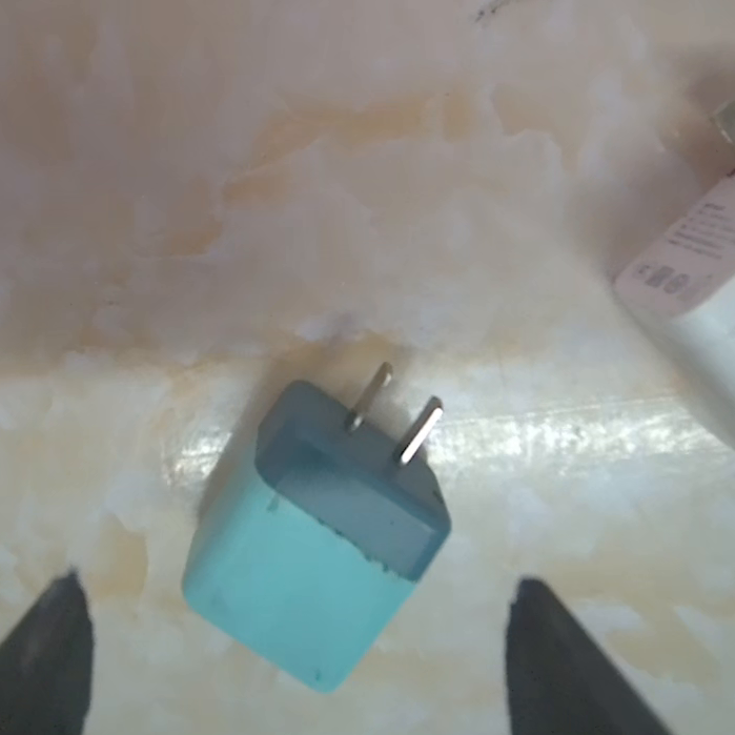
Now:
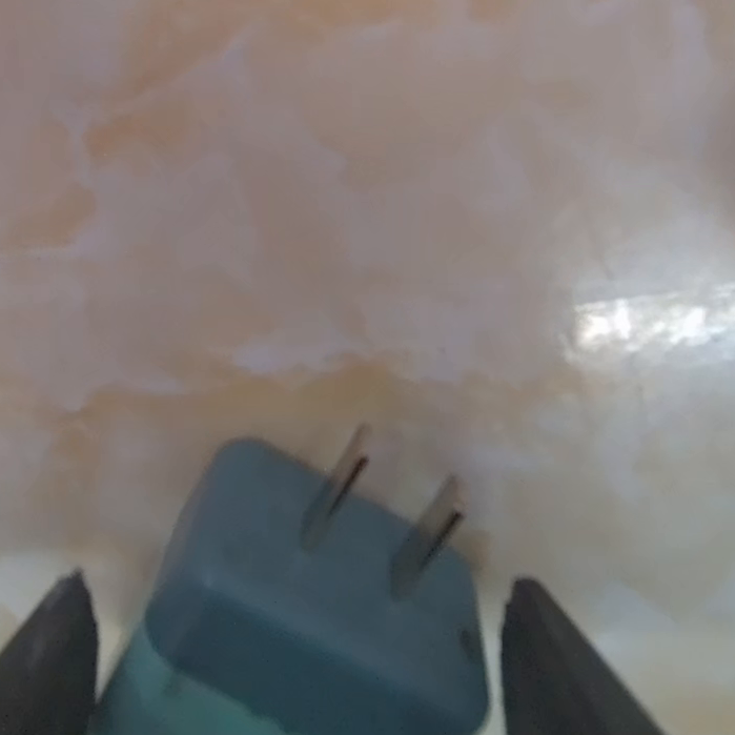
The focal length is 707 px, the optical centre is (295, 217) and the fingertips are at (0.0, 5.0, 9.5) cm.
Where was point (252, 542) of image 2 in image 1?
[316, 424]
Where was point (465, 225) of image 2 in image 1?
[437, 252]
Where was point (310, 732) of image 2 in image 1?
[350, 535]
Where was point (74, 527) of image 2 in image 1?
[173, 449]
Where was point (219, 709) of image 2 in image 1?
[298, 519]
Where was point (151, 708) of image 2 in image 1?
[257, 522]
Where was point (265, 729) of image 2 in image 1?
[324, 533]
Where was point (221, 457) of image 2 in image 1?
[286, 392]
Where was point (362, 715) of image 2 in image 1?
[380, 519]
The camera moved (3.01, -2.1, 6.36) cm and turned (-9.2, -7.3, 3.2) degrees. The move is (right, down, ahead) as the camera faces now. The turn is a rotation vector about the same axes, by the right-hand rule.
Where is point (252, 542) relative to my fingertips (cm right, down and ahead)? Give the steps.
In image 1: (316, 424)
Lens distortion: small
Corrected for the turn = (316, 424) rotated by (9.2, 7.3, -3.2) degrees = (413, 303)
Shift in y = 303 − 542 = -239 px
Pixels from centre = 303 − 217 = 86 px
Depth = (focal length × move down − pixels from centre × move ahead) / shift = (707 × (-2.1) − 86 × 6.36) / (-239) = (-1484.7 − 546.96) / (-239) = -2031.66 / (-239) = 8.5 cm
Right of the camera ≈ -0.5 cm
Down from the camera ≈ 3.7 cm
From the fingertips = (right, down, depth) − fingertips = (-0.5, 3.7, 8.5) − (0.0, 5.0, 9.5) = (-0.5, -1.3, -1.0) cm
Between the fingers? maybe
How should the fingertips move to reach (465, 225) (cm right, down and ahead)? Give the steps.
In image 1: (437, 252)
Lens distortion: small
Corrected for the turn = (437, 252) rotated by (9.2, 7.3, -3.2) degrees = (534, 126)
Shift in y = 126 − 225 = -99 px
Pixels from centre = 126 − 217 = -91 px
Depth = (focal length × move down − pixels from centre × move ahead) / shift = (707 × (-2.1) − (-91) × 6.36) / (-99) = (-1484.7 − (-578.76)) / (-99) = -905.94 / (-99) = 9.2 cm
Right of the camera = (x − centre x) × depth / focal length = (465 − 295) × 9.2 / 707 = 2.2 cm
Down from the camera = (y − centre y) × depth / focal length = (225 − 217) × 9.2 / 707 = 0.1 cm
From the fingertips = (right, down, depth) − fingertips = (2.2, 0.1, 9.2) − (0.0, 5.0, 9.5) = (2.2, -4.9, -0.3) cm
Between the fingers? no
